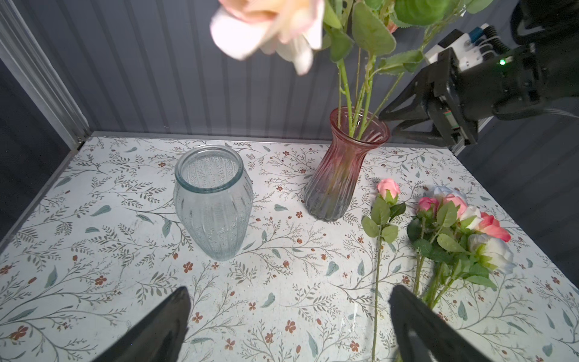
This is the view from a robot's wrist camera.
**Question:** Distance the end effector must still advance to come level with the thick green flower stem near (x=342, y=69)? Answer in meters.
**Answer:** 0.251 m

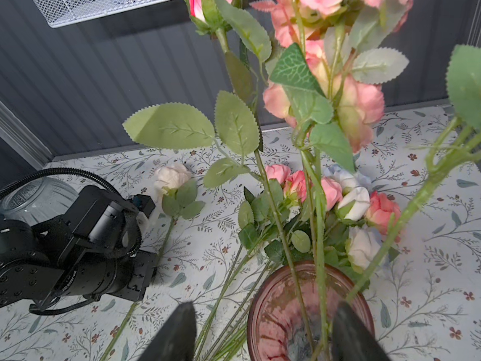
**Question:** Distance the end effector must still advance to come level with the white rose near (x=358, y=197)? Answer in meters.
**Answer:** 0.325 m

